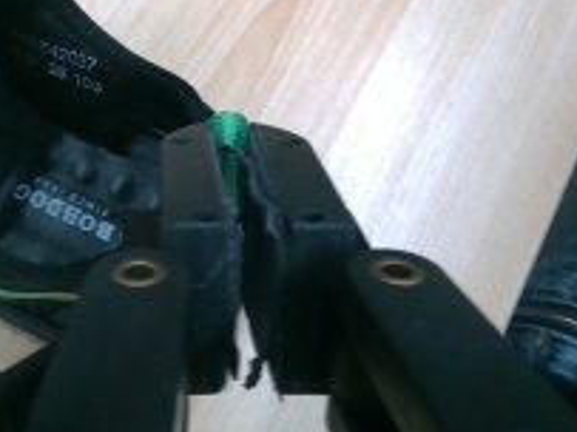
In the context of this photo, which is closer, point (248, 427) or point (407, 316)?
point (407, 316)

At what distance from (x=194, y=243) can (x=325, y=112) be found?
0.453ft

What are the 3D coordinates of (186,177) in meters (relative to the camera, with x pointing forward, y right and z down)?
(0.096, -0.016, -0.006)

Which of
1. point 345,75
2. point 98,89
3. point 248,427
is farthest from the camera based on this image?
point 345,75

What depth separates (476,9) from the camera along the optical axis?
0.237 meters

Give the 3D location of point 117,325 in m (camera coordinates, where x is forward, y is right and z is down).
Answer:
(0.067, -0.019, 0.012)

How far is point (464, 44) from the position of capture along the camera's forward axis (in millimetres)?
234

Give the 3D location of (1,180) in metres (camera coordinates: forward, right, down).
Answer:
(0.149, -0.074, -0.009)

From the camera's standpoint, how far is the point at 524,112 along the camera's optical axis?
238 mm

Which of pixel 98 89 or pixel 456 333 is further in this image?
pixel 98 89

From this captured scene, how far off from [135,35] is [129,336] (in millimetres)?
154

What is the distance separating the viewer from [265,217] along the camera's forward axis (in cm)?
9.2

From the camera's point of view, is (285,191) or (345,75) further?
(345,75)

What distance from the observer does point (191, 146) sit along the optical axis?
0.109 m

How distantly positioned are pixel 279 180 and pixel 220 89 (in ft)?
0.374

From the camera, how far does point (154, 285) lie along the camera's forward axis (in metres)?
0.074

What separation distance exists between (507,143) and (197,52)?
11.5 cm

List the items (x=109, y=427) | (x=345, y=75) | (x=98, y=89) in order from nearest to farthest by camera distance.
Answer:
(x=109, y=427)
(x=98, y=89)
(x=345, y=75)

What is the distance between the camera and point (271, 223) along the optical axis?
90 mm

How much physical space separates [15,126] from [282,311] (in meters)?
0.100

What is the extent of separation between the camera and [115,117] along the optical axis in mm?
146

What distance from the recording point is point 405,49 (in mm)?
226

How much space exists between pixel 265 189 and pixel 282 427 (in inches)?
4.80
